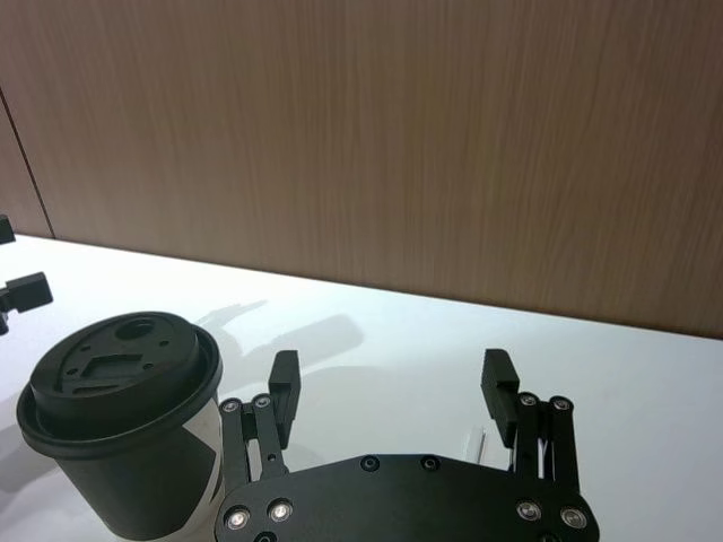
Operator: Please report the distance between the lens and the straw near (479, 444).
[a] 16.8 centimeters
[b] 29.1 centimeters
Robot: [b]
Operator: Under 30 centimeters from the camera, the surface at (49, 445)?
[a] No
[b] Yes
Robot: [b]
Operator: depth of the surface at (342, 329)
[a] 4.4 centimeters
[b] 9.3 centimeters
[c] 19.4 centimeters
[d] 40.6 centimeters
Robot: [d]
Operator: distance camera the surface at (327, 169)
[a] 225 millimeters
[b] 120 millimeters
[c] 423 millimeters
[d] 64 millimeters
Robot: [c]
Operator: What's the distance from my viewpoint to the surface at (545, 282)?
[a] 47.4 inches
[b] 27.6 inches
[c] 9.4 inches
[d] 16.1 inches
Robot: [d]
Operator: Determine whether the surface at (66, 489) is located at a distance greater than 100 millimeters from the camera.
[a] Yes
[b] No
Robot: [a]
